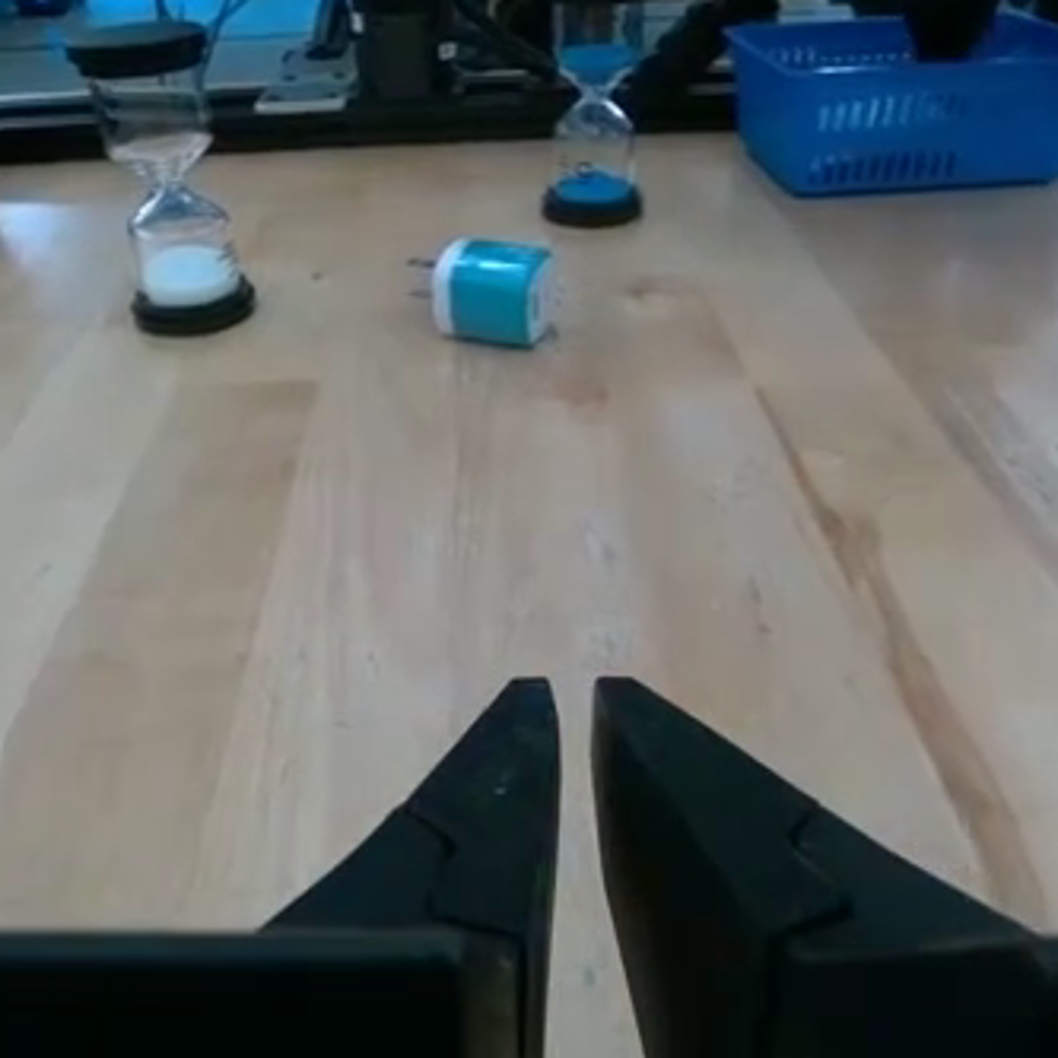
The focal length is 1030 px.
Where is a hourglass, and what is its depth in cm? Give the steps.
Pixel: (138, 61)
Opposite edges: (134, 26), (190, 336)
Span in the image = √((190 - 134)² + (336 - 26)²) = 315 px
Real span ≈ 10.3 cm
Depth = focal length × real span / span in the image = 1030 × 10.3 / 315 = 33.7 cm
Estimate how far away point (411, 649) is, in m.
0.23
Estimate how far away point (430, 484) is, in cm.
28.6
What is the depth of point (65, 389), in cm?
34.4
